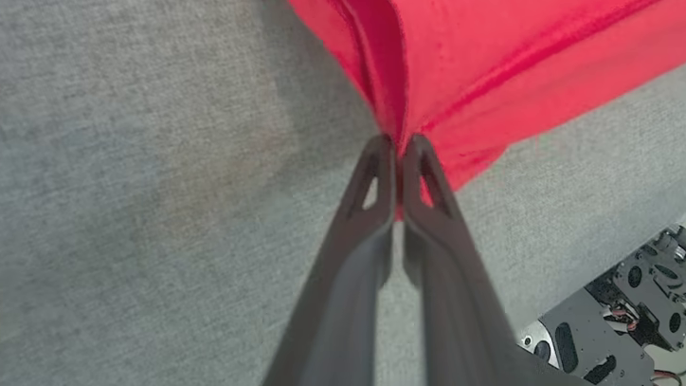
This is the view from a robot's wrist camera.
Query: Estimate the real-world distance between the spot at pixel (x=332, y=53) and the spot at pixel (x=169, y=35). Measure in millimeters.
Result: 46 millimeters
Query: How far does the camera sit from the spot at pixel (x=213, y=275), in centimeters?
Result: 14.3 centimeters
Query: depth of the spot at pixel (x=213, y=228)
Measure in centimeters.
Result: 13.9 centimeters
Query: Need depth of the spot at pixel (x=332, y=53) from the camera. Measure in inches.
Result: 5.5 inches
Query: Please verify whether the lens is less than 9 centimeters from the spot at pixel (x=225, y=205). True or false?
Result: false
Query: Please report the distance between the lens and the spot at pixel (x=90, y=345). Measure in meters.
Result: 0.134 meters
